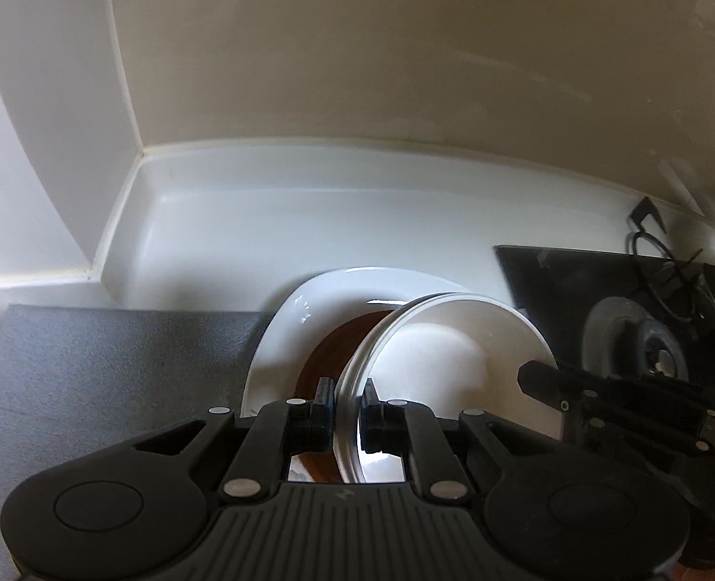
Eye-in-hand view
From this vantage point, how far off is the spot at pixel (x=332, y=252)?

0.311 meters

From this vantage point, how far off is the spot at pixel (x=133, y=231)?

0.271 meters

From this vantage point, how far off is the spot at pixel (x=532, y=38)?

0.226 meters

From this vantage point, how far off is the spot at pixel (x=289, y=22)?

0.209 meters

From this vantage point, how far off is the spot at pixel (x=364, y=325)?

0.243 meters

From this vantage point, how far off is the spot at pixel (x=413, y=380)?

0.172 meters

